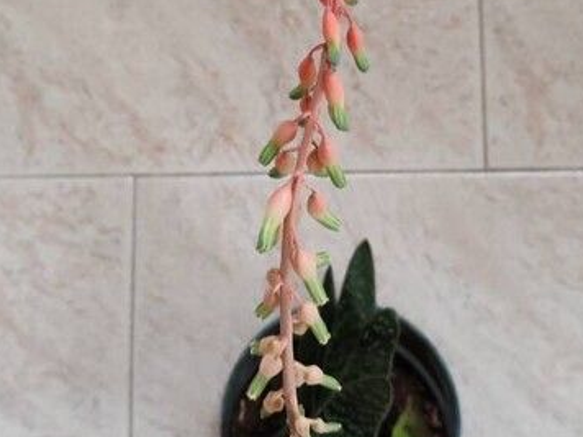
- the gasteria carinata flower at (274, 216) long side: 3 centimetres
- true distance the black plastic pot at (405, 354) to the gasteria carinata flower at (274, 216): 19 centimetres
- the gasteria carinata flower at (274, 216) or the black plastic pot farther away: the black plastic pot
